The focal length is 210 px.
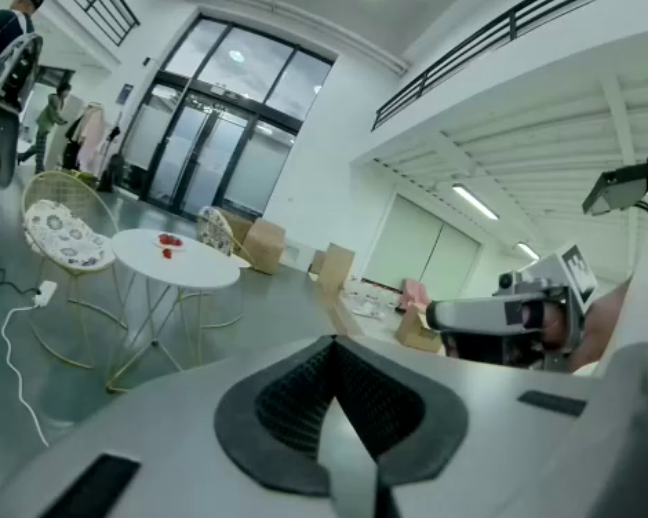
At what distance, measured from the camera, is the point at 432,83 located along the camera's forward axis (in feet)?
6.380

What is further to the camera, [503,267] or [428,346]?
[503,267]

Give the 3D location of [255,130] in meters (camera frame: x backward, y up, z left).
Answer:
(-3.605, 2.556, 1.390)

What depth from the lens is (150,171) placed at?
3294 millimetres

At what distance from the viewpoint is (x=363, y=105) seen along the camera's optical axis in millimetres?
3614

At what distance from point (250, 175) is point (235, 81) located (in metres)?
2.069

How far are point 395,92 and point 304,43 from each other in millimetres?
2300

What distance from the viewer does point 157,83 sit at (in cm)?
282.5

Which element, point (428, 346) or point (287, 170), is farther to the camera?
point (287, 170)

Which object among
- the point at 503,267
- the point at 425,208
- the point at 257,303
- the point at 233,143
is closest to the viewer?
the point at 257,303

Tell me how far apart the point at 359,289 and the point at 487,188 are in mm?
3039

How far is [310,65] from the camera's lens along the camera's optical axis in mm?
3393

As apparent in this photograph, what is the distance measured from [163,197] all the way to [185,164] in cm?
82.1

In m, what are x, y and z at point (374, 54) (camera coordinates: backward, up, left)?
(-3.105, 4.265, -1.048)

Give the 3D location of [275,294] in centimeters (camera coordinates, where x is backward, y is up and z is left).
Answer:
(-257.5, -44.4, 60.8)

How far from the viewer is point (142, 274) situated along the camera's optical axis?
0.483m

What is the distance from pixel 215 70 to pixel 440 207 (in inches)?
236.26

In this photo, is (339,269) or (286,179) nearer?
(286,179)

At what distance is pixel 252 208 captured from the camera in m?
3.963

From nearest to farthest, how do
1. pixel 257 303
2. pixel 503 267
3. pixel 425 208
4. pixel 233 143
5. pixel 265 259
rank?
1. pixel 257 303
2. pixel 265 259
3. pixel 233 143
4. pixel 425 208
5. pixel 503 267

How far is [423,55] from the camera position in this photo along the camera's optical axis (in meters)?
2.633

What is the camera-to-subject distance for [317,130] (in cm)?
360.7

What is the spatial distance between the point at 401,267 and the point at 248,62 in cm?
577.6
